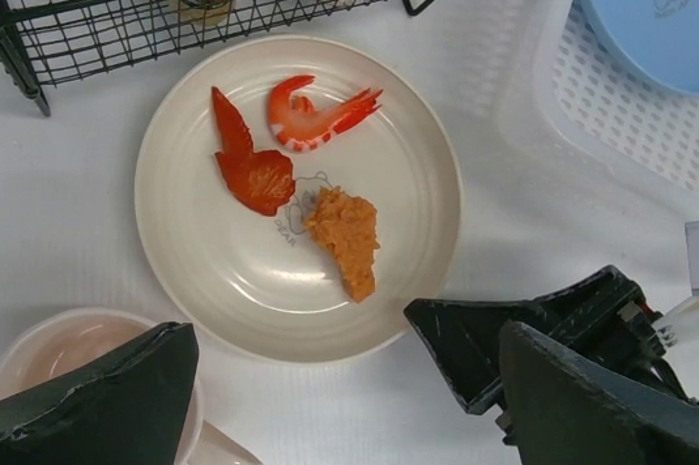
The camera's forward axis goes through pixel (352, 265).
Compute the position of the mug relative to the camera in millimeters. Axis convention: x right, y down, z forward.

[-70, 97, 293]

